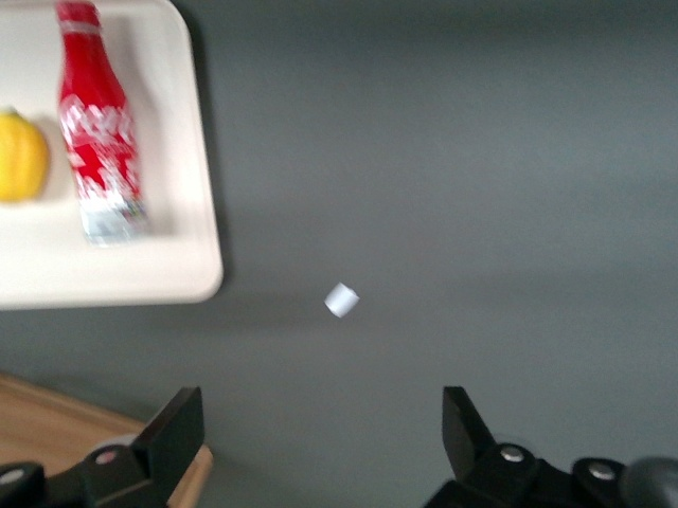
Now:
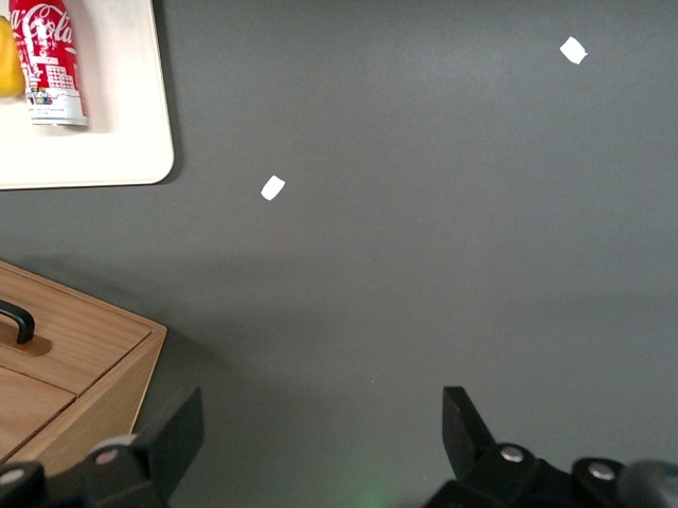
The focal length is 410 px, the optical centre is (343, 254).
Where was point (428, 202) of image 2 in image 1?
[528, 312]
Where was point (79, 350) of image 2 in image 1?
out of view
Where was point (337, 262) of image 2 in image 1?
[416, 379]
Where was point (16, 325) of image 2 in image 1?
hidden
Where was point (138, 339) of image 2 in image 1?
hidden
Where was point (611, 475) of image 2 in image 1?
on the gripper
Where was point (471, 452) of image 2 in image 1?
on the gripper
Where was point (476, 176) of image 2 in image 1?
[588, 282]
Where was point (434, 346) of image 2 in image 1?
hidden
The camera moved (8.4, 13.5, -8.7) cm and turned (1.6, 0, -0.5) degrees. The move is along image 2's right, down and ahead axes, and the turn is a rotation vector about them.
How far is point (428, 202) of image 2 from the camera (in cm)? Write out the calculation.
Same point in image 1: (528, 312)
Lens distortion: small
Corrected for the turn = (528, 312) rotated by (-1.6, 0, 0.5) degrees = (528, 325)
Disparity in y = 325 - 202 = 123 px
Pixels from centre = 325 - 254 = 71 px
Depth = (focal length * move down - pixels from centre * move ahead) / disparity = (410 * 13.5 - 71 * (-8.7)) / 123 = (5535 - (-617.7)) / 123 = 6152.7 / 123 = 50.0 cm
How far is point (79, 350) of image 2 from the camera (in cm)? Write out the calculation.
Same point in image 1: out of view, so can't triangulate
Depth by eye ≈ 44.2 cm
